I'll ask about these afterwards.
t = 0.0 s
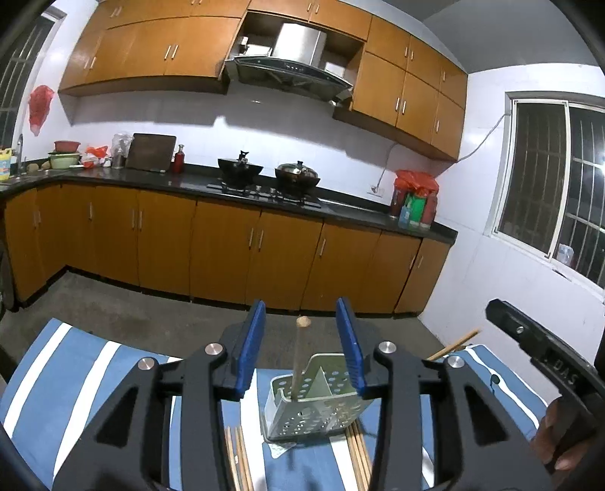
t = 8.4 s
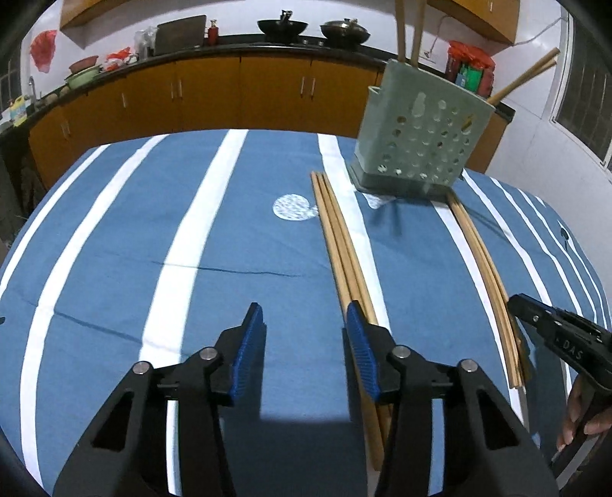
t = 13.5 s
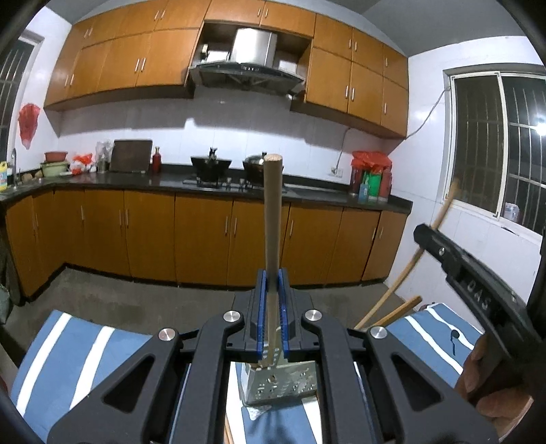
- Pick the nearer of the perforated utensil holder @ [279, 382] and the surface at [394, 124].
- the perforated utensil holder @ [279, 382]
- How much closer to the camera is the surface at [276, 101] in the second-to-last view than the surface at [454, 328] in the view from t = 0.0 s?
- 35 cm
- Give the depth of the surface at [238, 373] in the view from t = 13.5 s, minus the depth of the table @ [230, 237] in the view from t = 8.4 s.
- 13 cm
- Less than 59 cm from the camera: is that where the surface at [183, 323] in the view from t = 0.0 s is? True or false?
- false
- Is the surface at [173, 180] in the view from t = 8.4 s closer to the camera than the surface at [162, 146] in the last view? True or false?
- true
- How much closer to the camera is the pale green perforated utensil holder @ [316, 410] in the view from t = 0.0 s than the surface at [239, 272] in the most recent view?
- 127 cm
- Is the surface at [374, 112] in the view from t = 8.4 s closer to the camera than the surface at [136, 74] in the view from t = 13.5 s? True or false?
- true
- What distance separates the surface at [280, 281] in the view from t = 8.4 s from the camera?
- about 16 cm
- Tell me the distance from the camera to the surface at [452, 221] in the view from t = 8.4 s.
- about 24 cm
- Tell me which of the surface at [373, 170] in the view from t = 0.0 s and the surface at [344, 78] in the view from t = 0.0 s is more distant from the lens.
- the surface at [373, 170] in the view from t = 0.0 s
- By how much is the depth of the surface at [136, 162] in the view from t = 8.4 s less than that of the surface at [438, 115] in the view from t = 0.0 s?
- 126 cm
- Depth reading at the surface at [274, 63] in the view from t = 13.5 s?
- about 157 cm
